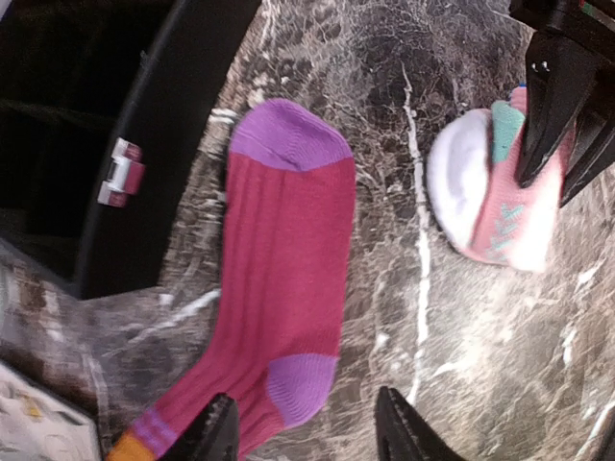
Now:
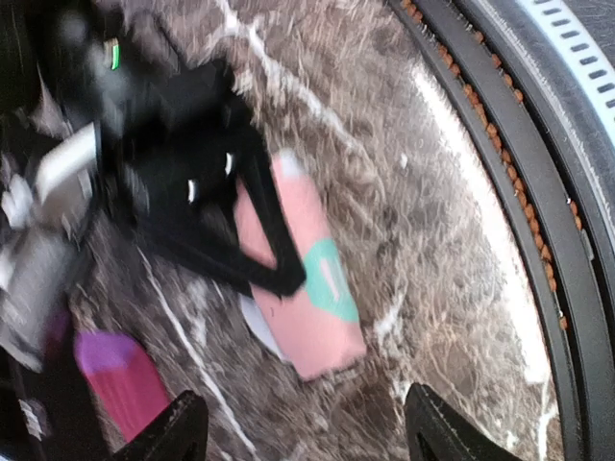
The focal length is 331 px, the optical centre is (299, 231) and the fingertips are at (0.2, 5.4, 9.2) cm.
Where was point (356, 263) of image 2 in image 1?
[589, 221]
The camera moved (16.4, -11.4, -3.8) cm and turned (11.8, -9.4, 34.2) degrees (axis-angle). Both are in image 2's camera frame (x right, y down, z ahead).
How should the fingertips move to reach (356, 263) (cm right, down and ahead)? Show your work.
Same point in image 1: (589, 221)
Lens distortion: too large to triangulate
Estimated depth ≈ 18.1 cm
Right of the camera = (x - centre x) * depth / focal length = (356 - 299) * 18.1 / 331 = 3.1 cm
Down from the camera = (y - centre y) * depth / focal length = (263 - 231) * 18.1 / 331 = 1.7 cm
Offset = (right, down, depth) - fingertips = (3.1, 1.7, 18.1) - (0.2, 5.4, 9.2) = (2.9, -3.7, 8.9) cm
Between the fingers? no
